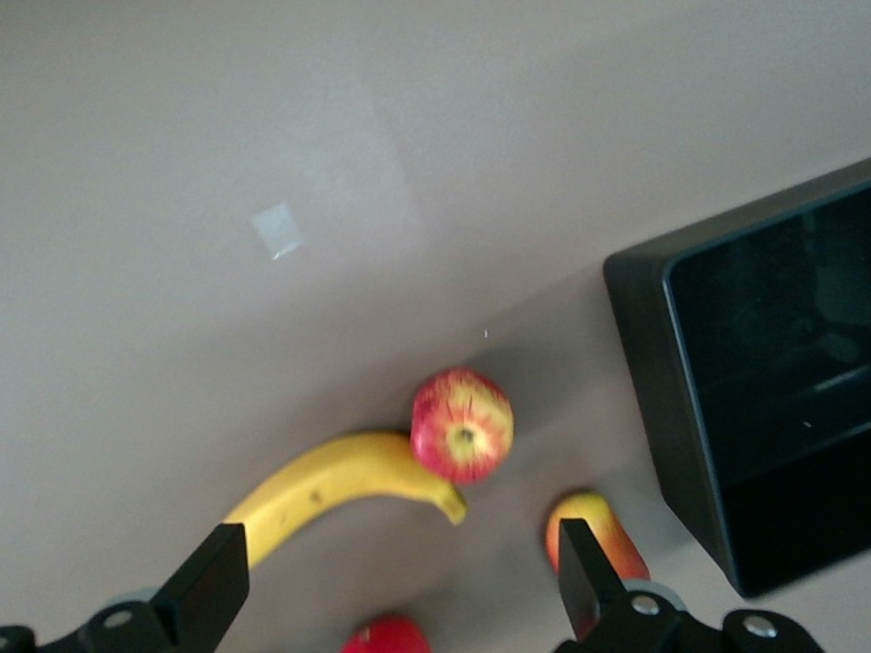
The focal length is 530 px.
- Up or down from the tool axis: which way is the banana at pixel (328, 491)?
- down
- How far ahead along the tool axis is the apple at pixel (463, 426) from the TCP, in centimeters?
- 16.9 cm
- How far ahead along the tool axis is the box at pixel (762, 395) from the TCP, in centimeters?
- 26.7 cm
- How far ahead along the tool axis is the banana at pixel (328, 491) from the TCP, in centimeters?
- 18.5 cm
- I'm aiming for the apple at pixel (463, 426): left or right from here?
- right
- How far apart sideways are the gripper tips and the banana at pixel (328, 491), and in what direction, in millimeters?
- 65 mm to the left
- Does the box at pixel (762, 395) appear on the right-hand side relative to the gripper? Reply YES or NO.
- YES
